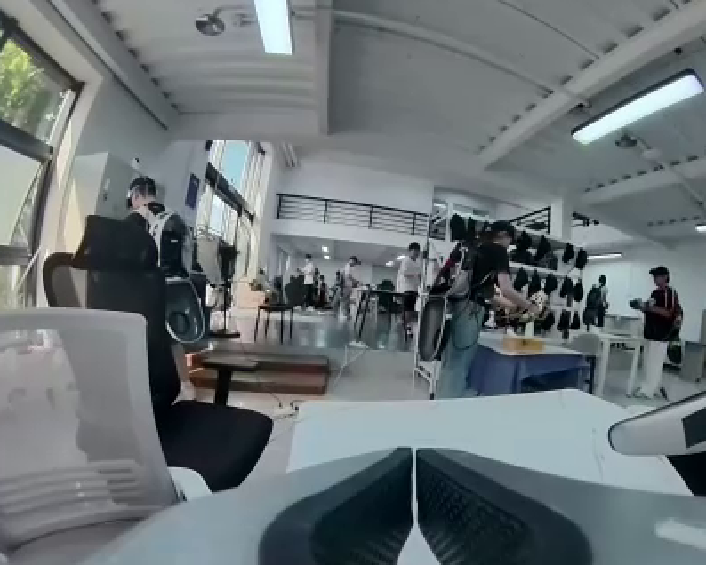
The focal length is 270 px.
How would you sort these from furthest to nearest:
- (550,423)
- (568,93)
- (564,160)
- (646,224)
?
(646,224) > (564,160) > (568,93) > (550,423)

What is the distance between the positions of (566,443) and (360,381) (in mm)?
2503

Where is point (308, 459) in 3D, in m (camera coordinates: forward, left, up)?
(0.295, 0.063, -0.216)

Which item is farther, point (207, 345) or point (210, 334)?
point (210, 334)

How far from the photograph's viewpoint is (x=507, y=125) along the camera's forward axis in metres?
2.429

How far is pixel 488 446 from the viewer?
1.017 ft

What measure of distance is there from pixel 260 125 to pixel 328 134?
0.765m

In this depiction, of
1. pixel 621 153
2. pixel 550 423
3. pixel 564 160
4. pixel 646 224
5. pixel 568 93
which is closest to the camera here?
pixel 550 423

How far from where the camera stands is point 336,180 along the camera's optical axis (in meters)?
5.020

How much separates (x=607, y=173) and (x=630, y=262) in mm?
2354

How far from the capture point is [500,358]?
156.0 cm

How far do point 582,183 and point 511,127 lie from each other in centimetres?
169.7

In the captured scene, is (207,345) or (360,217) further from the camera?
(360,217)

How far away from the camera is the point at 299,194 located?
16.623 ft

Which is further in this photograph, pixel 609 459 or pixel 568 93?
pixel 568 93

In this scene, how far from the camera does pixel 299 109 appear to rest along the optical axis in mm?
2838

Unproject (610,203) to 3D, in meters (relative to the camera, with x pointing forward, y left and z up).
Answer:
(3.009, -3.923, 1.418)

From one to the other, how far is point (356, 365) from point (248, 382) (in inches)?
52.82

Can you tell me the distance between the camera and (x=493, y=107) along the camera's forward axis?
7.326 ft

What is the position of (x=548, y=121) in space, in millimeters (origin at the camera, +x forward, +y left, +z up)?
(1917, -1700, 1570)

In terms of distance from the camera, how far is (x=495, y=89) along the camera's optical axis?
1988 mm

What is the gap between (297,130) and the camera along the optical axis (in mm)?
2904

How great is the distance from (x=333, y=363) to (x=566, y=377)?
2.283 m
